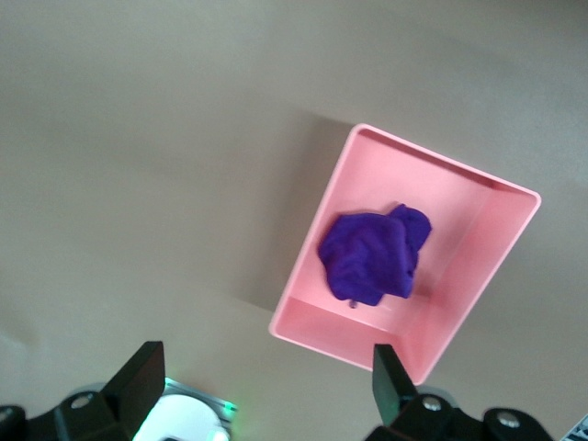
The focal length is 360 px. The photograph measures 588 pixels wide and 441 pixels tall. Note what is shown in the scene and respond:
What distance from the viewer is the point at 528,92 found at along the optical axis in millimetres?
470

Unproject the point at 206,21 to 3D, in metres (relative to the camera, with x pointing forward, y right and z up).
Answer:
(0.474, -0.121, 0.270)

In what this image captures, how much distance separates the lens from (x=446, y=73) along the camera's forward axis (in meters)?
0.471

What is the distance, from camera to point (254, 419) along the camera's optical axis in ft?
2.349

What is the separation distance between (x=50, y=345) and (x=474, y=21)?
35.64 inches

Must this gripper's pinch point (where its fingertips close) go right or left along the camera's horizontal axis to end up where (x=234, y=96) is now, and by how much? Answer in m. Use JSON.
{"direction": "left", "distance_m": 0.077}

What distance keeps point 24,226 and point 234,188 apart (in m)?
0.383

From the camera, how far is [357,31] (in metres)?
0.463

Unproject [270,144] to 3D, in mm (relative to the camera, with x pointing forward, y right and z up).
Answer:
(524, -38, 114)

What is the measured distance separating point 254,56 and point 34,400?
2.727 ft

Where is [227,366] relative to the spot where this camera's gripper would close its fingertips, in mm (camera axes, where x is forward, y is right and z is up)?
(510, -120, -215)

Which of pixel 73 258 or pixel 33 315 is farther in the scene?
pixel 33 315

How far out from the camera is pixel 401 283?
1.622ft

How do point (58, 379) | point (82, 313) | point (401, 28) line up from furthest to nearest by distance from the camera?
point (58, 379) > point (82, 313) > point (401, 28)

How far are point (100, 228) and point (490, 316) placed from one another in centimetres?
67.1

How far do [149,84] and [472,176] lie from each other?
0.485 metres

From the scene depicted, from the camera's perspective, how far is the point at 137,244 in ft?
1.972

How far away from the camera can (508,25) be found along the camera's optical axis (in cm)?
44.6

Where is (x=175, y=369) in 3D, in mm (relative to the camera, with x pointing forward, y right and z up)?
(689, -235, -288)

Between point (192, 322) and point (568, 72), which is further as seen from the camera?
point (192, 322)

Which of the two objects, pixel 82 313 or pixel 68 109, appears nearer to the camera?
pixel 68 109

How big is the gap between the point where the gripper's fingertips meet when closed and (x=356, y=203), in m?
0.401

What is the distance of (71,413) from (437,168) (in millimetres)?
510

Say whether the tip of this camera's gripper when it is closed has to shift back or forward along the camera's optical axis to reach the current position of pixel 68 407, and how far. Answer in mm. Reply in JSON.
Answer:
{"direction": "back", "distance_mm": 62}

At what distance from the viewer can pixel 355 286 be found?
561mm

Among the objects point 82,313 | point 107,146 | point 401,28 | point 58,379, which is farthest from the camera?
point 58,379

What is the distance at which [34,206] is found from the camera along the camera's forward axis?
59.3cm
